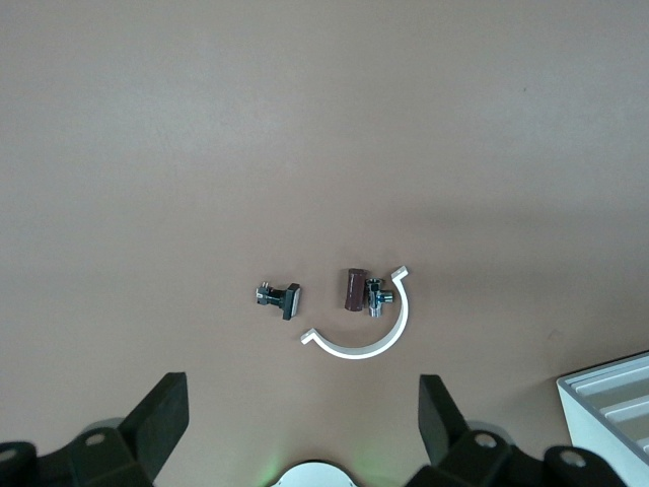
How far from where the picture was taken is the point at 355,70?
1.804 ft

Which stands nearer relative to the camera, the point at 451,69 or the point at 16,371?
the point at 451,69

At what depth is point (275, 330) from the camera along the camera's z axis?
25.12 inches

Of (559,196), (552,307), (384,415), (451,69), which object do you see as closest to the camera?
(451,69)

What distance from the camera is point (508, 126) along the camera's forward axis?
565mm

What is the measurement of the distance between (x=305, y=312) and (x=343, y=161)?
0.244 metres

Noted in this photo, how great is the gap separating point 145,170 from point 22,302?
30.5 centimetres

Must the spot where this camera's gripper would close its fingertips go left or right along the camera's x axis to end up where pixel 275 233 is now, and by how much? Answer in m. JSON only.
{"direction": "left", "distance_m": 0.070}

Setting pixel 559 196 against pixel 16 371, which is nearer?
pixel 559 196

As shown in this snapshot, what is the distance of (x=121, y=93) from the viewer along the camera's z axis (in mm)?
559

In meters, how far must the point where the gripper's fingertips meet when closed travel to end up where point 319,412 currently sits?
0.552

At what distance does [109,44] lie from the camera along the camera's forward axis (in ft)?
1.787

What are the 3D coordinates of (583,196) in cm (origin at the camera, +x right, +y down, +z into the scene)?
(38.5, -7.8, 58.6)

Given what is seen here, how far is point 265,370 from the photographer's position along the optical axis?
2.148ft

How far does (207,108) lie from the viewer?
0.563m

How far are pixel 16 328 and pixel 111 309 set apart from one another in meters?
0.164

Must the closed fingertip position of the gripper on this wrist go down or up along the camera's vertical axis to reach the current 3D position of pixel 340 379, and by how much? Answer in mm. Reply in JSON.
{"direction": "down", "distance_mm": 159}

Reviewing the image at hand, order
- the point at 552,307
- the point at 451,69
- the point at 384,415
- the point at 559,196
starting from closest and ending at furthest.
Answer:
the point at 451,69 → the point at 559,196 → the point at 552,307 → the point at 384,415

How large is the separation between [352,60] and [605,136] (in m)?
0.384

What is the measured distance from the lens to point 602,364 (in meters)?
0.645

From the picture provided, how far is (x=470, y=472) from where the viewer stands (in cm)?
9.4

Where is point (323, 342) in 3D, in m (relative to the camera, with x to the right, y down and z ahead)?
(-0.006, 0.149, 0.622)

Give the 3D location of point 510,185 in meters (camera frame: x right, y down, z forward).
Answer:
(0.273, -0.094, 0.583)

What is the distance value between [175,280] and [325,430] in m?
0.360

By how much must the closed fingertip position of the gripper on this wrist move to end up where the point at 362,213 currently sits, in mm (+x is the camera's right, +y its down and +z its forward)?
(63, -114, 430)

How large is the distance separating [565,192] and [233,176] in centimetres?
49.7
